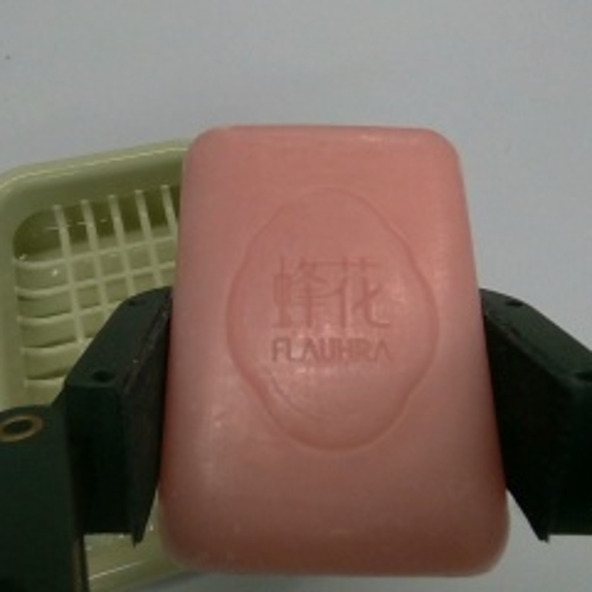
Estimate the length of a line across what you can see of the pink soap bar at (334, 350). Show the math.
Real size ~ 4.9 cm
Edges: (171, 350), (484, 350)
Size in the image = 484 - 171 = 313 px
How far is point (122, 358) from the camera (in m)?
0.074
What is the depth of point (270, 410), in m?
0.079
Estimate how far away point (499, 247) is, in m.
0.201
